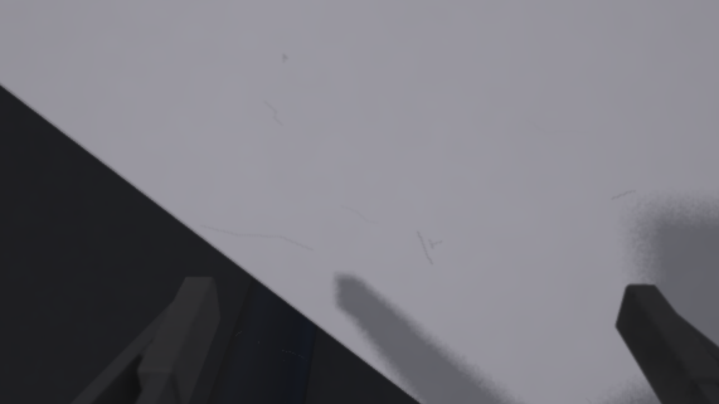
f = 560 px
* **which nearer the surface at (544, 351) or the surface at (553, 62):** the surface at (553, 62)
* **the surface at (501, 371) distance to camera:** 16.7 cm
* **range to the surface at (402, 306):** 15.7 cm
